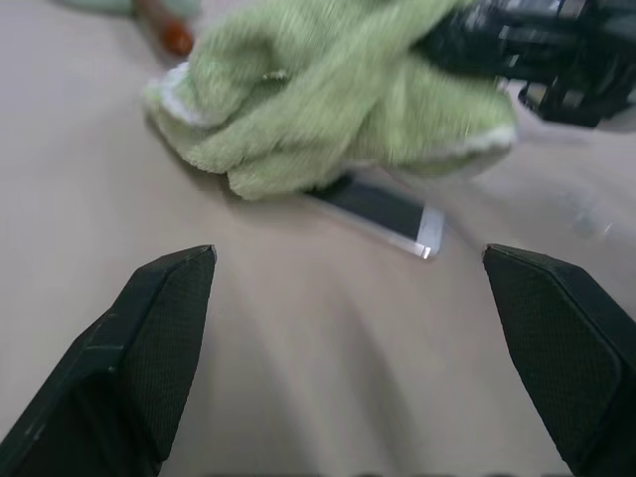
Estimate the distance from the camera to the white smartphone @ (383,214). A rough figure will do.
257 millimeters
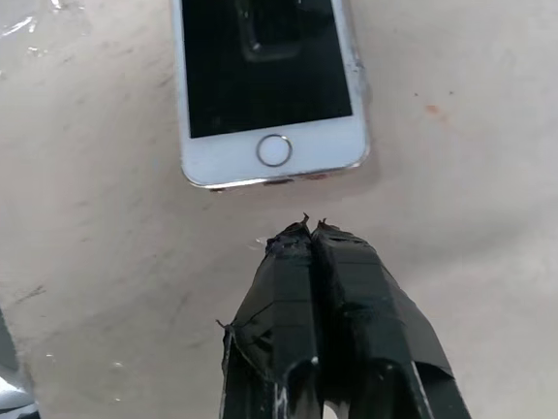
Estimate the distance from the camera to the surface at (58,134). A rough figure will do.
137 millimeters
